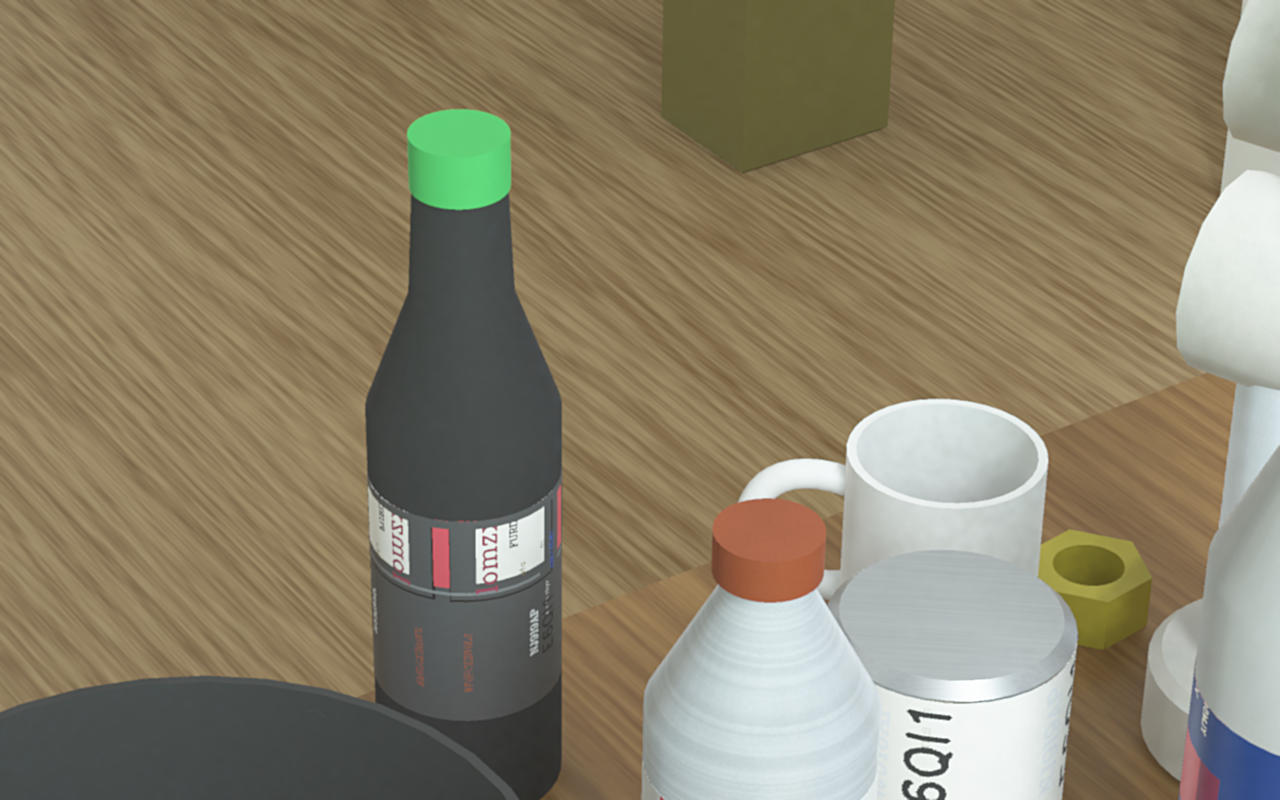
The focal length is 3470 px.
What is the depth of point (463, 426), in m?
1.031
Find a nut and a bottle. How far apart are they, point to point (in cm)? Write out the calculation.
Nut: at (1098, 585), depth ≈ 121.4 cm
Bottle: at (467, 473), depth ≈ 103.6 cm
Gap in the image plane ≈ 21.6 cm
Depth gap = 121.4 − 103.6 = 17.8 cm
Total distance = √(gap in the image plane² + depth gap²) = √(21.6² + 17.8²) = 28.0 cm
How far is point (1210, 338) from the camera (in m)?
1.050
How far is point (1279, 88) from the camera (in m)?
1.131
